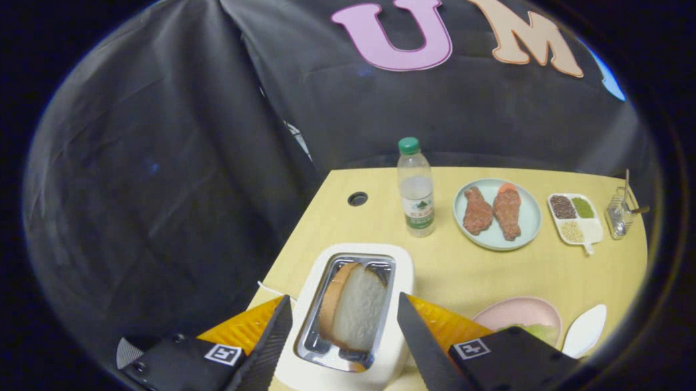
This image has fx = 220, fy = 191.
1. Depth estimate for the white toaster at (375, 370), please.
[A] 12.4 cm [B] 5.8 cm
[A]
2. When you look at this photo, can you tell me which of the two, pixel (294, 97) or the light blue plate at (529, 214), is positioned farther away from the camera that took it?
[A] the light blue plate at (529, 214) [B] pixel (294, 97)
[B]
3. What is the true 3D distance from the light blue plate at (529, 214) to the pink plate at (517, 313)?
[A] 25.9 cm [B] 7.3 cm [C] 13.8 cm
[A]
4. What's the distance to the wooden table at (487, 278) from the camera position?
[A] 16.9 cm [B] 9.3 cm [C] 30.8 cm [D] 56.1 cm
[C]
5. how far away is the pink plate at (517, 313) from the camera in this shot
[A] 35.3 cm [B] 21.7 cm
[B]
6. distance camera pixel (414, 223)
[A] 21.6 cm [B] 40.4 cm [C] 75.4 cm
[B]
